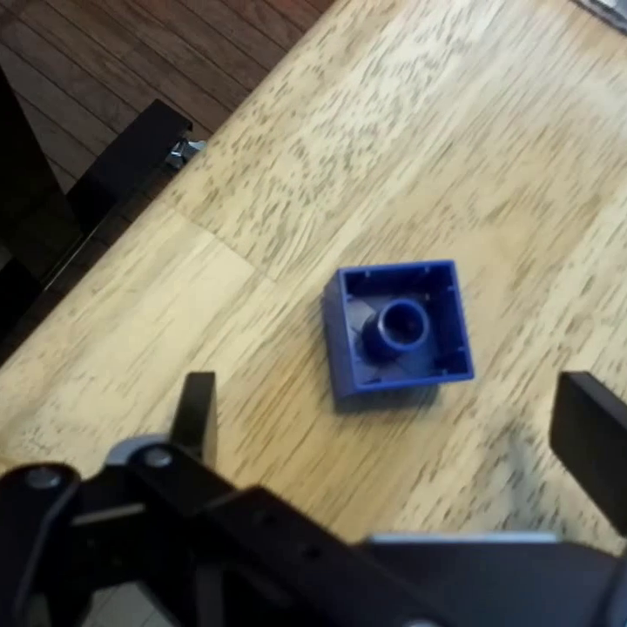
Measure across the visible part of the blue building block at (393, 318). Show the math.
Actual size ≈ 3.3 cm
Endpoints: (386, 265), (404, 387)
Size in the image = √((404 - 386)² + (387 - 265)²) = 123 px
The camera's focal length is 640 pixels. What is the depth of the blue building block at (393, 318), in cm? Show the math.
Depth = focal length · actual size / size in the image = 640 · 3.3 / 123 = 17.2 cm
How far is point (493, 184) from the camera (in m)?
0.194
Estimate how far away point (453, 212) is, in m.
0.190
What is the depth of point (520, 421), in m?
0.181
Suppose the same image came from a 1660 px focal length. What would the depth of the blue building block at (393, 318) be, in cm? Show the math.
Depth = focal length · actual size / size in the image = 1660 · 3.3 / 123 = 44.5 cm
